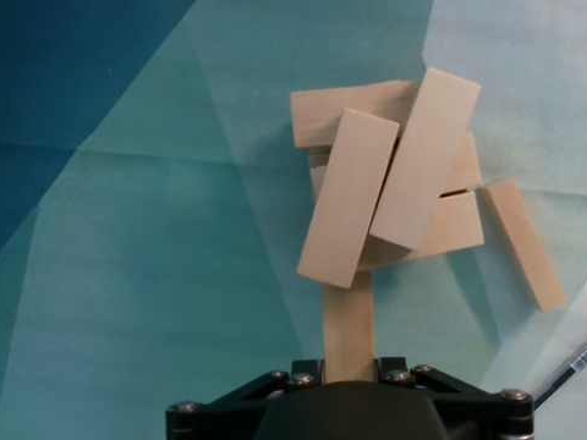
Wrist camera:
Edge to edge, the block at (502, 196) spans 1.8 cm.
The physical length of the block at (502, 196) comes to roughly 7.6 cm.
